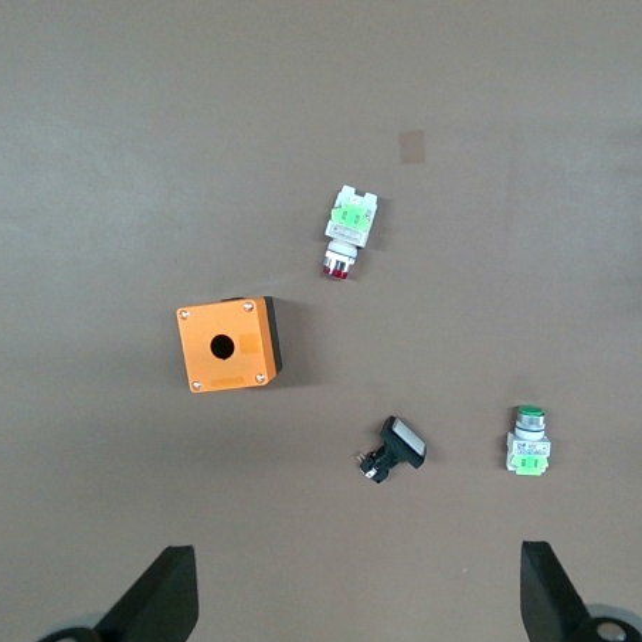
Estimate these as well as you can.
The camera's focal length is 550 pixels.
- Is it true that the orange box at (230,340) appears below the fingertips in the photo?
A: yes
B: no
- B
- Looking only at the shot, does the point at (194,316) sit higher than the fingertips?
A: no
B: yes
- B
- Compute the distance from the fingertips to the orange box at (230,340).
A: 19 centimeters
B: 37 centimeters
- B
